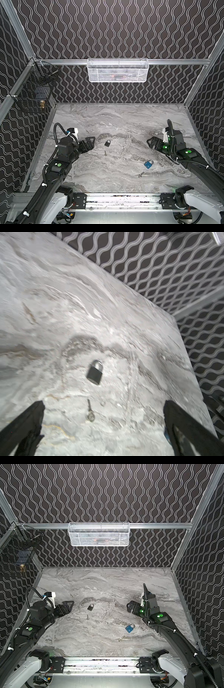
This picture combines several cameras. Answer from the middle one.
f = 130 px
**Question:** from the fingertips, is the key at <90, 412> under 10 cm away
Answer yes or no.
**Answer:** No.

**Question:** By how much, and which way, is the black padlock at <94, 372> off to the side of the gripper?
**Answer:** Left 2.0 cm.

